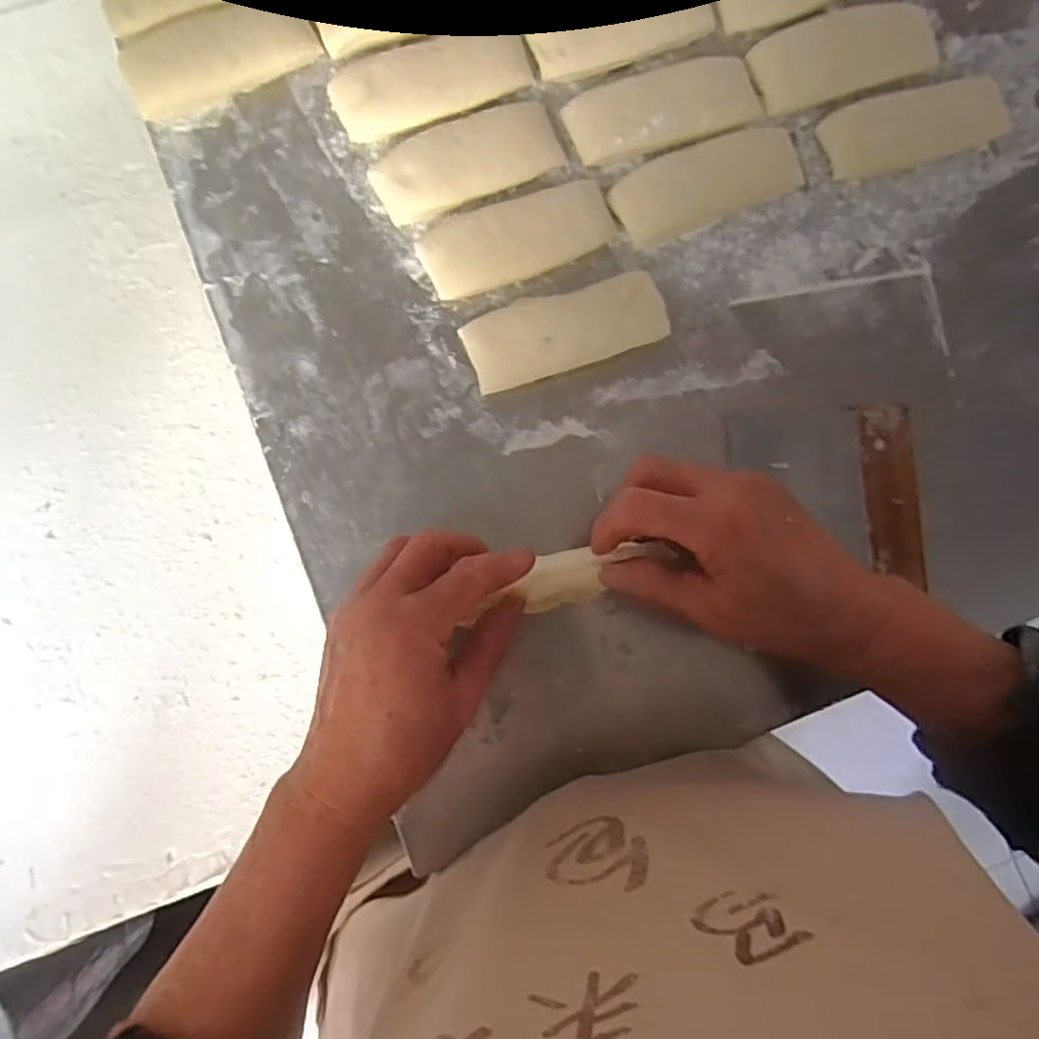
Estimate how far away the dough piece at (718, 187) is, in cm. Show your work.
Edges: (616, 218), (794, 147)
Real size ≈ 12.4 cm
Size in the image = √((794 - 616)² + (218 - 147)²) = 192 px
Focal length ≈ 670 px
Distance from the camera = focal length · real size / size in the image = 670 · 12.4 / 192 = 43.3 cm
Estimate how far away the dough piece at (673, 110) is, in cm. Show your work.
Edges: (569, 137), (751, 82)
Real size ≈ 12.2 cm
Size in the image = √((751 - 569)² + (137 - 82)²) = 190 px
Distance from the camera = focal length · real size / size in the image = 670 · 12.2 / 190 = 43.0 cm
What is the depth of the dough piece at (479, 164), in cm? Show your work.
Edges: (377, 194), (552, 126)
Real size ≈ 12.0 cm
Size in the image = √((552 - 377)² + (194 - 126)²) = 188 px
Distance from the camera = focal length · real size / size in the image = 670 · 12.0 / 188 = 42.8 cm
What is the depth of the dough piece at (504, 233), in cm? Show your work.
Edges: (422, 267), (609, 210)
Real size ≈ 12.3 cm
Size in the image = √((609 - 422)² + (267 - 210)²) = 195 px
Distance from the camera = focal length · real size / size in the image = 670 · 12.3 / 195 = 42.3 cm
